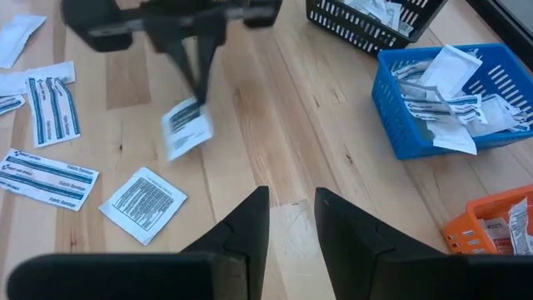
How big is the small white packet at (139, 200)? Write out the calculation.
Real span ≈ 5.4 cm
Endpoints: (121, 186), (167, 222)
Apparent span = √((167 − 121)² + (222 − 186)²) = 58 px
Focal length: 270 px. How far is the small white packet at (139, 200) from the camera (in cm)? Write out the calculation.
Depth = focal length × real span / apparent span = 270 × 5.4 / 58 = 25.1 cm
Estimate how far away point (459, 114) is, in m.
0.253
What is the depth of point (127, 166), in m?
0.252
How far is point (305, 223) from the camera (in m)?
0.241
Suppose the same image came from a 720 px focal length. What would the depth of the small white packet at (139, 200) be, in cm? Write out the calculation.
Depth = focal length × real span / apparent span = 720 × 5.4 / 58 = 67.0 cm
